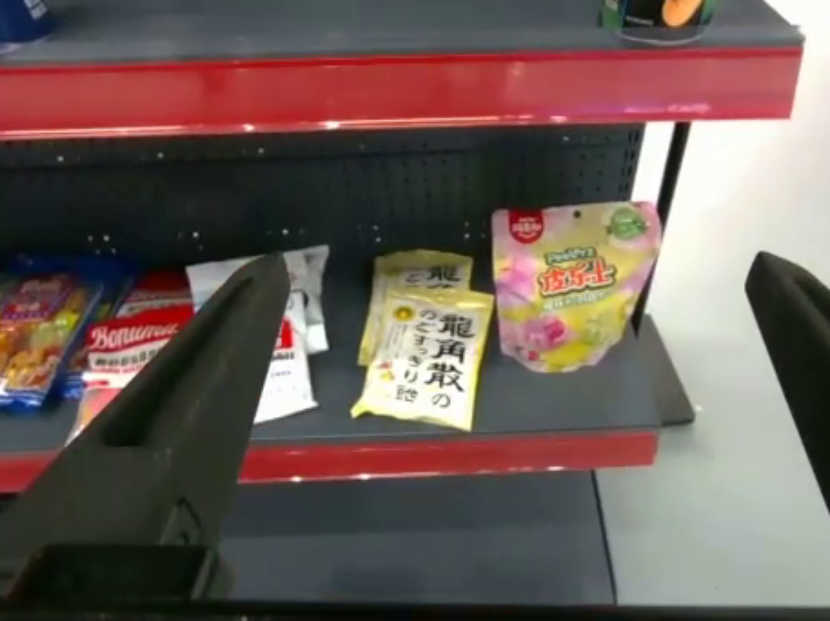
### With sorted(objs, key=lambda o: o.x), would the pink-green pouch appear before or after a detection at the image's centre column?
after

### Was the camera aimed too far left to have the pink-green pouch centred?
yes

